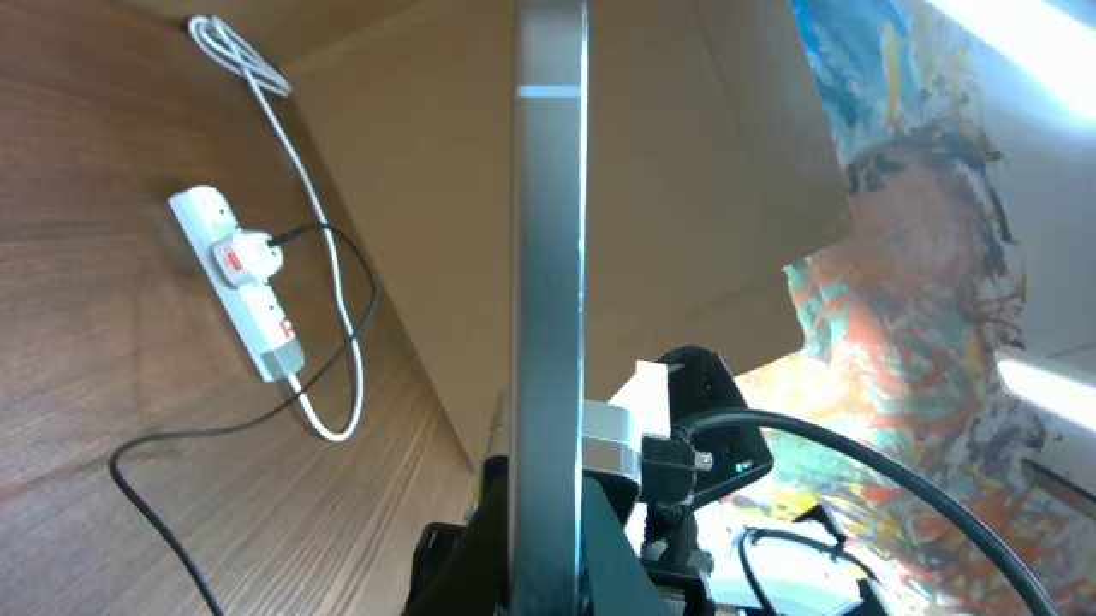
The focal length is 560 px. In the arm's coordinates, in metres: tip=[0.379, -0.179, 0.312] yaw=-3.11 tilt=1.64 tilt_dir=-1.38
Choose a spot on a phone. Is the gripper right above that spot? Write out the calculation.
Phone: at (552, 206)
Where the gripper would land: left of the picture
Gap right in the picture ≈ -0.048 m (measured parallel to the ground, though from here the point appears right of the landing spot)
Gap up in the picture ≈ -0.017 m
Picture right, in the arm's axes = (cos(yaw), sin(yaw)) = (cos(-3.11), sin(-3.11)) = (-1.000, -0.032)
Picture up, in the arm's axes = (-sin(yaw), cos(yaw)) = (0.032, -1.000)
Move = gap right × picture right + gap up × picture up = -0.048 × (-1.000, -0.032) + (-0.017) × (0.032, -1.000) = (0.047, 0.019) m
New position = tip + move = (0.379, -0.179) + (0.047, 0.019) = (0.426, -0.160) m
Distance to move = √(0.047² + 0.019²) = 0.051 m
Lined up (within 0.02 m)? 0.051 ≥ 0.02, so no
